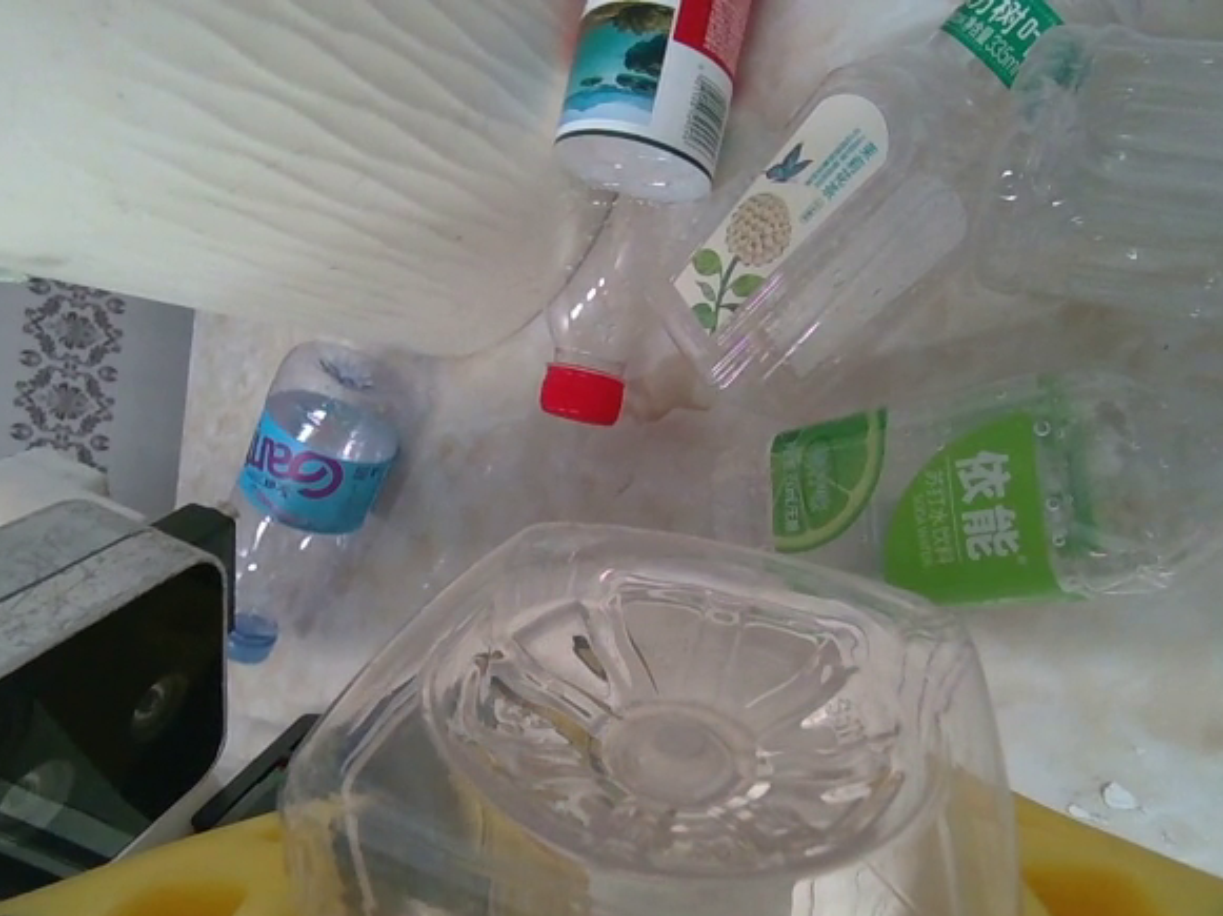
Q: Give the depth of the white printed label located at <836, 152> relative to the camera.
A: 23.2 centimeters.
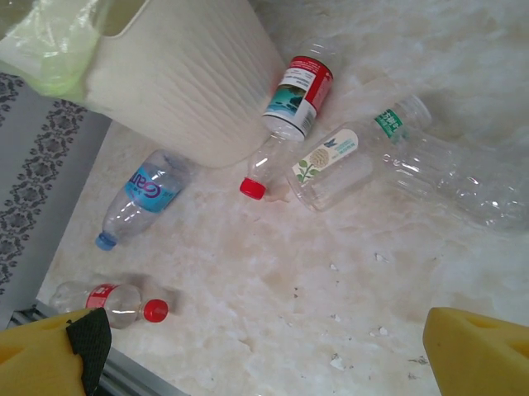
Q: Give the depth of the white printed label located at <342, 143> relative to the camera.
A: 34.5 centimeters.
